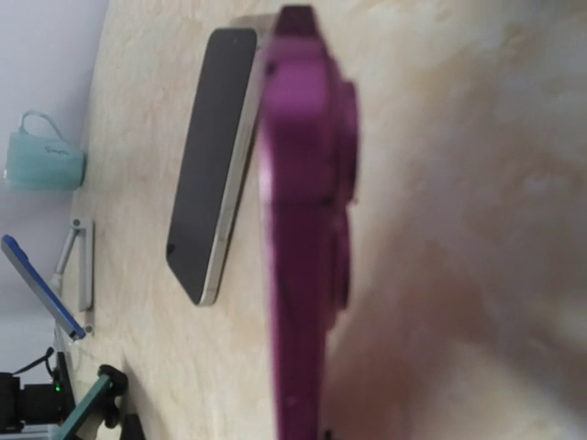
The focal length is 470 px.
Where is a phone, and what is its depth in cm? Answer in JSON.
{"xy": [216, 155], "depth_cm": 23.4}
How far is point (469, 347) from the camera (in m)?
0.117
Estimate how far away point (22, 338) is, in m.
0.799
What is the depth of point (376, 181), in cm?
15.2
